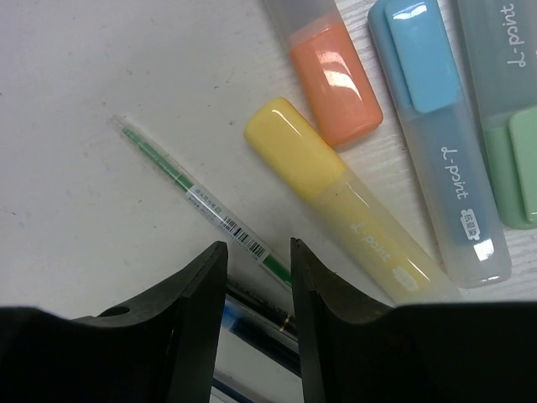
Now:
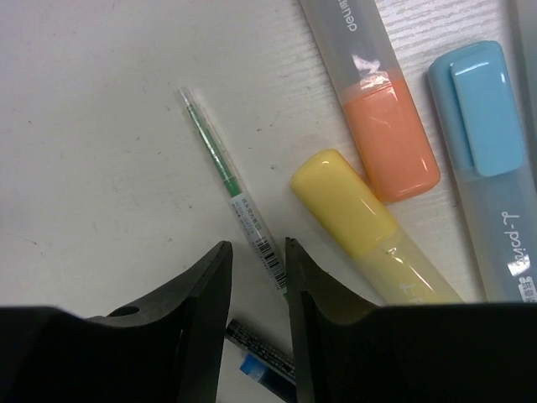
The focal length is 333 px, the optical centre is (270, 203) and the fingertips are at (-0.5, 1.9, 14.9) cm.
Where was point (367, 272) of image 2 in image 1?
[319, 214]
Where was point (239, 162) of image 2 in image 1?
[200, 122]
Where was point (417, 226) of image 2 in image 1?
[369, 171]
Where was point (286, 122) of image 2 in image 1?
[241, 77]
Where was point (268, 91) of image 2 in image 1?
[222, 48]
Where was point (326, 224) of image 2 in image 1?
[279, 170]
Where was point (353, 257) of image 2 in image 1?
[305, 200]
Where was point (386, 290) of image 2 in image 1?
[339, 230]
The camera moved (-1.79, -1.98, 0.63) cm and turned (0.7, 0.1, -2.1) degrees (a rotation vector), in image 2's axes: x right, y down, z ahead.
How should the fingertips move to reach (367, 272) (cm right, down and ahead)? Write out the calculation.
Same point in image 1: (319, 214)
Lens distortion: small
Corrected for the turn = (319, 214) rotated by (-0.7, -0.1, 2.1) degrees = (318, 220)
Parallax in y = 220 - 272 = -52 px
Pixels from centre = 220 - 203 = 17 px
Depth = (focal length × move down - pixels from centre × move ahead) / parallax = (333 × (-1.98) - 17 × 0.63) / (-52) = (-659.34 - 10.71) / (-52) = -670.05 / (-52) = 12.9 cm
Right of the camera = (x - centre x) × depth / focal length = (367 - 270) × 12.9 / 333 = 3.8 cm
Down from the camera = (y - centre y) × depth / focal length = (272 - 203) × 12.9 / 333 = 2.7 cm
Offset = (right, down, depth) - fingertips = (3.8, 2.7, 12.9) - (-0.5, 1.9, 14.9) = (4.3, 0.8, -2.0) cm
Would closing now pinch that exact spot? maybe
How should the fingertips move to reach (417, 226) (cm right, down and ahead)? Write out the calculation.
Same point in image 1: (369, 171)
Lens distortion: small
Corrected for the turn = (369, 171) rotated by (-0.7, -0.1, 2.1) degrees = (369, 179)
Parallax in x = 369 - 417 = -48 px
Pixels from centre = 369 - 270 = 99 px
Depth = (focal length × move right - pixels from centre × move ahead) / parallax = (333 × (-1.79) - 99 × 0.63) / (-48) = (-596.07 - 62.37) / (-48) = -658.44 / (-48) = 13.7 cm
Right of the camera = (x - centre x) × depth / focal length = (417 - 270) × 13.7 / 333 = 6.0 cm
Down from the camera = (y - centre y) × depth / focal length = (226 - 203) × 13.7 / 333 = 0.9 cm
Offset = (right, down, depth) - fingertips = (6.0, 0.9, 13.7) - (-0.5, 1.9, 14.9) = (6.5, -1.0, -1.2) cm
Would closing now pinch that exact spot? no
